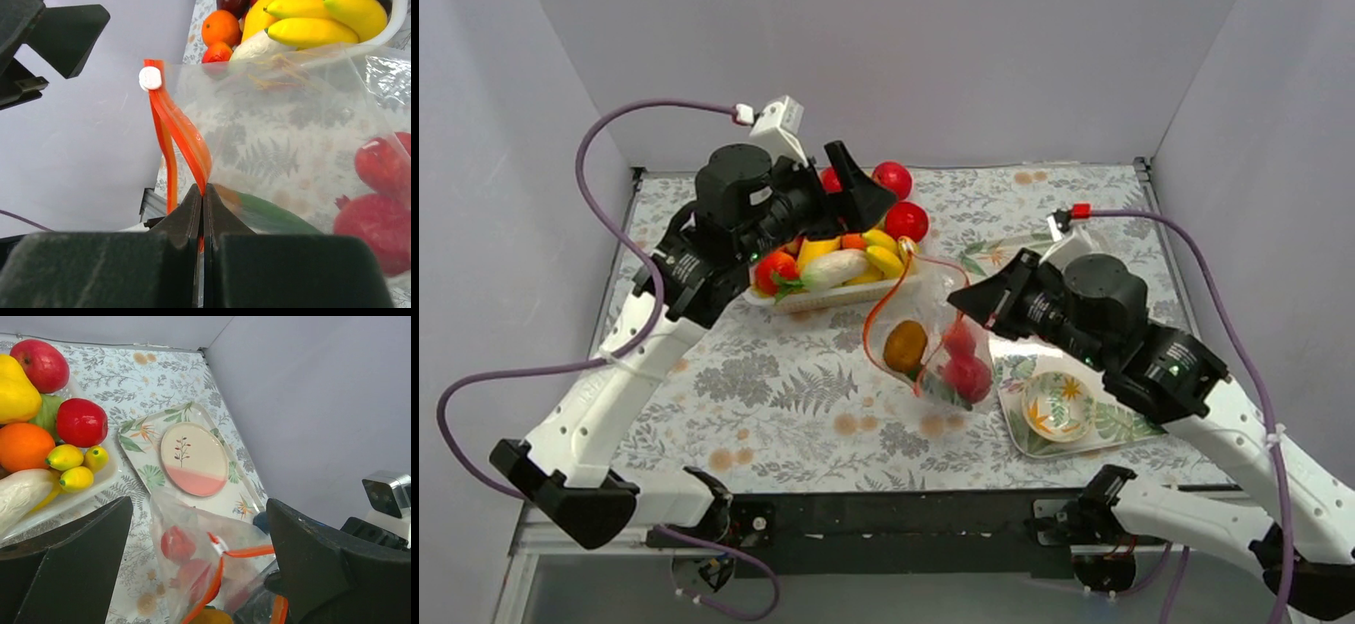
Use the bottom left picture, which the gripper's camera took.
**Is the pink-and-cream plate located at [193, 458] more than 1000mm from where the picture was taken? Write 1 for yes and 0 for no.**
0

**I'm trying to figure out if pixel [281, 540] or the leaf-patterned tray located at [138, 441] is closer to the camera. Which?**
Pixel [281, 540].

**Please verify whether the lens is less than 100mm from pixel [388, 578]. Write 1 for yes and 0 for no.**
1

